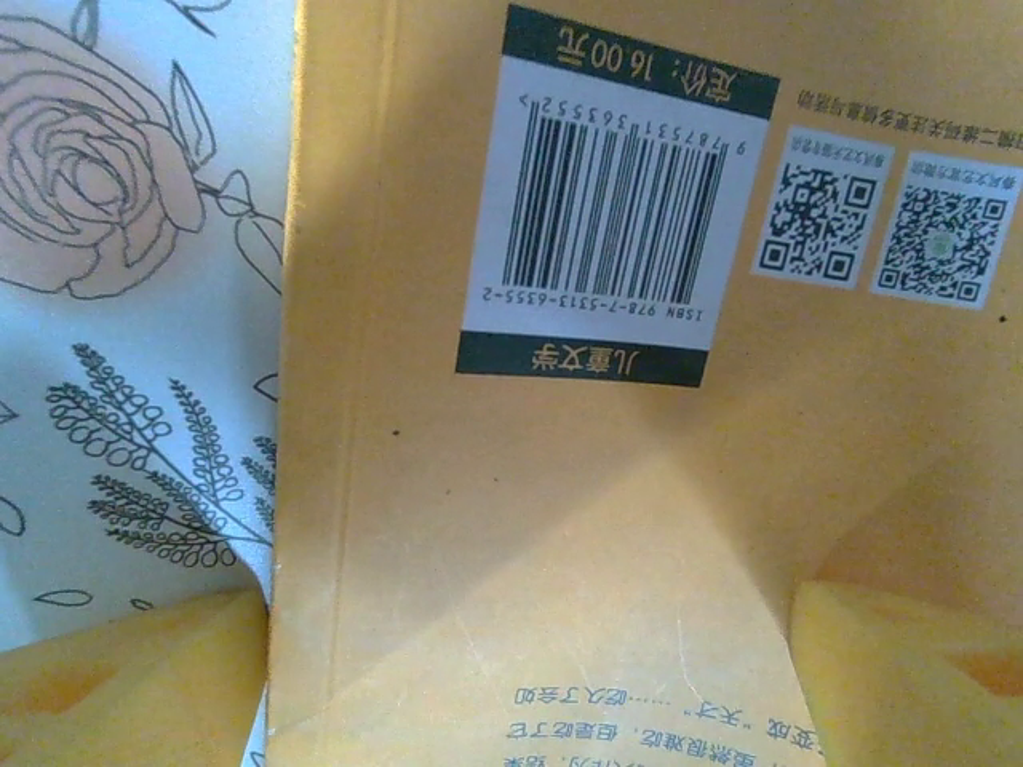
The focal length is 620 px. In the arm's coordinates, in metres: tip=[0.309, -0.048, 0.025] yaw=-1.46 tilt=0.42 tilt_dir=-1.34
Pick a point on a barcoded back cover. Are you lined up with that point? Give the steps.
Barcoded back cover: pixel (545, 529)
Spot straight below the gripper: (529, 612)
Gap right in the picture ≈ 0.002 m
Gap up in the picture ≈ 0.016 m
Picture right, in the arm's axes = (cos(yaw), sin(yaw)) = (cos(-1.46), sin(-1.46)) = (0.111, -0.994)
Picture up, in the arm's axes = (-sin(yaw), cos(yaw)) = (0.994, 0.111)
Move = gap right × picture right + gap up × picture up = 0.002 × (0.111, -0.994) + 0.016 × (0.994, 0.111) = (0.016, 0.000) m
Goal = tip + move = (0.309, -0.048) + (0.016, 0.000) = (0.325, -0.048) m
Distance to move = √(0.016² + 0.000²) = 0.016 m
Lined up (within 0.02 m)? 0.016 < 0.02, so yes
